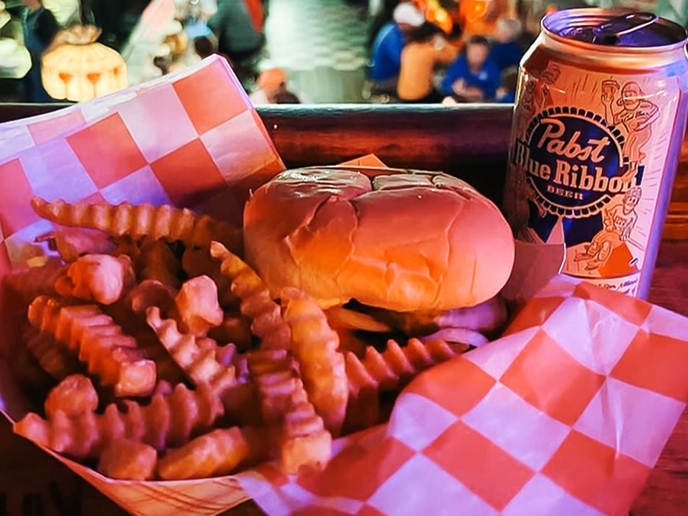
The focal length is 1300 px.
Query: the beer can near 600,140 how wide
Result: 6.4 centimetres
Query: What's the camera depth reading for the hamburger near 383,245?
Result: 46.0 centimetres
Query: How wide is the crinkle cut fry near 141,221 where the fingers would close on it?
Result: 1.2 centimetres
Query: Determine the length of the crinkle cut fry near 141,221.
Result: 7.8 centimetres
